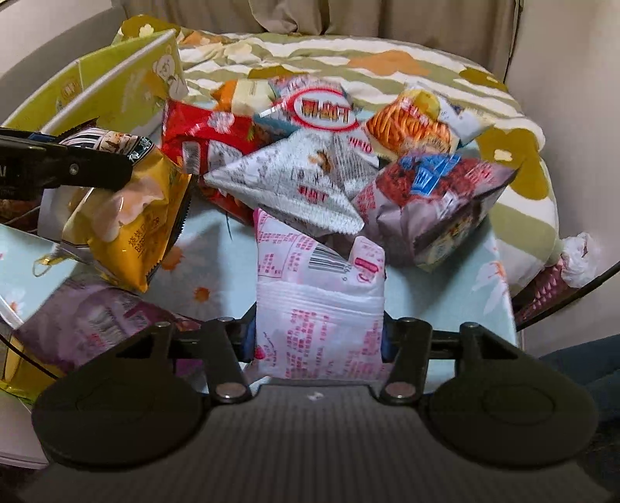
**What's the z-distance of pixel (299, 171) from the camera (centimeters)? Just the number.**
17.8

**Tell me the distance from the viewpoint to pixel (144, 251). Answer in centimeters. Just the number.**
12.9

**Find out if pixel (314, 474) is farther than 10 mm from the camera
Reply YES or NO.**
YES

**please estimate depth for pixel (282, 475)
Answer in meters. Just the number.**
0.034

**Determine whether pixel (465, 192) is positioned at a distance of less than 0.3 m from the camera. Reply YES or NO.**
YES

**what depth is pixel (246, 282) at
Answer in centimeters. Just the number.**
21.2

